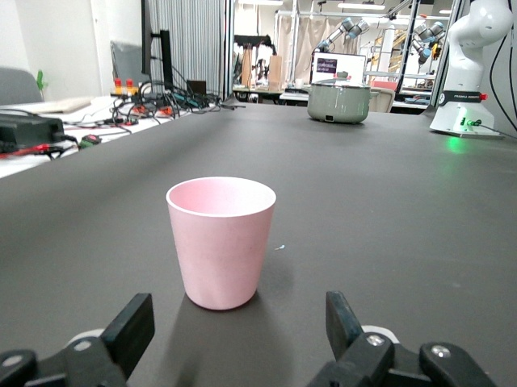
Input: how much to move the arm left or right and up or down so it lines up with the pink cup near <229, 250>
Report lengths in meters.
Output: left by 0.010, then up by 0.024
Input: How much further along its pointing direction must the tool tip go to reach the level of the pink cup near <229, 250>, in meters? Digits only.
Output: 0.039
